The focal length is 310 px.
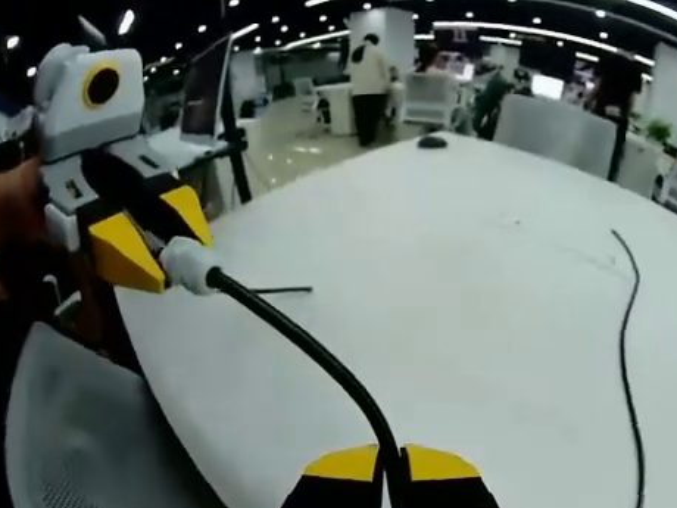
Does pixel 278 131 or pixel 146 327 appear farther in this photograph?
pixel 278 131

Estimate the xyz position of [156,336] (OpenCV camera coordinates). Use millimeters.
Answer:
(-259, 104, 373)

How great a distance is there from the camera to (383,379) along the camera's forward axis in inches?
11.24

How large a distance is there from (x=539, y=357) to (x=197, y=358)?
0.40 m

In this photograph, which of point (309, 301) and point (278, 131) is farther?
point (278, 131)

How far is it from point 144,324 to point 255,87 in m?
5.82

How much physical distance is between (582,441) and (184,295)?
54.1cm

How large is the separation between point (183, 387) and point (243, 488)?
0.14m

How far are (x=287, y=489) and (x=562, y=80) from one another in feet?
12.29

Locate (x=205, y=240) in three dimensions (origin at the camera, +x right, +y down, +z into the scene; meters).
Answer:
(-0.064, -0.008, 0.140)

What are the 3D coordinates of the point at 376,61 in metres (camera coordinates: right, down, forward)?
(0.340, -2.201, 3.026)

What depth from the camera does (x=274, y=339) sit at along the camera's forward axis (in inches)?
13.67

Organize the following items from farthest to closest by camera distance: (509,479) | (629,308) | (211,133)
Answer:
(211,133), (629,308), (509,479)

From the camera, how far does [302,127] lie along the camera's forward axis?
480.7cm

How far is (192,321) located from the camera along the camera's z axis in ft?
1.28

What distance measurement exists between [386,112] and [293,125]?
191.9 cm

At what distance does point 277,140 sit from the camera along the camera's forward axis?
176.46 inches

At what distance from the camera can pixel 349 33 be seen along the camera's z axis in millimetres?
4801

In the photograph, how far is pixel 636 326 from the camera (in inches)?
10.70

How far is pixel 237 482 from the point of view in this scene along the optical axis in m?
0.21

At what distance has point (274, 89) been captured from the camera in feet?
17.15

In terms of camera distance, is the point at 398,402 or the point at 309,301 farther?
the point at 309,301

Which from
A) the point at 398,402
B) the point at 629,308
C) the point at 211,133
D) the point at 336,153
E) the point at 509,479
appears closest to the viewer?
the point at 509,479
